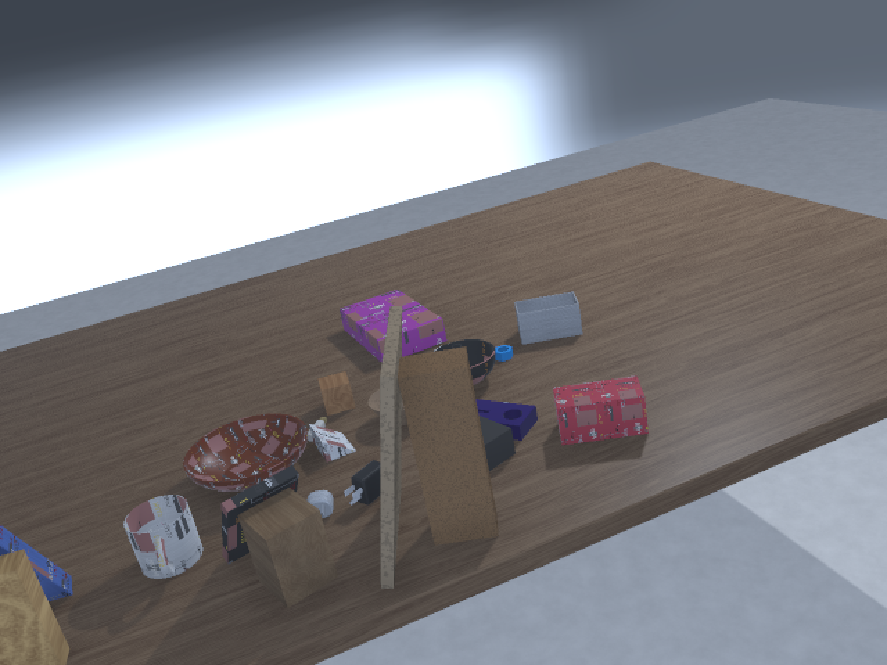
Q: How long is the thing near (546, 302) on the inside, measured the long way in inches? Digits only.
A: 3.5
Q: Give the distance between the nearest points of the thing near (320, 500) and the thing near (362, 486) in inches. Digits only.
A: 0.7
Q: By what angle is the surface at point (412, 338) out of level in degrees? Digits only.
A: 89
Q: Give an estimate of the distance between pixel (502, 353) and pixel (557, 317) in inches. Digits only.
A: 4.2
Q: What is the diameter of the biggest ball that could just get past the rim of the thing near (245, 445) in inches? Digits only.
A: 6.1
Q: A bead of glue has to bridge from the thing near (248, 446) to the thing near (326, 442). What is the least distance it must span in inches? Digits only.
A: 0.4
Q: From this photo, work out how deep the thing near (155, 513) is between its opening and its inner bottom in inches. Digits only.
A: 2.3
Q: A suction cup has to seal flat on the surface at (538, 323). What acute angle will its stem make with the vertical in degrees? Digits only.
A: 90
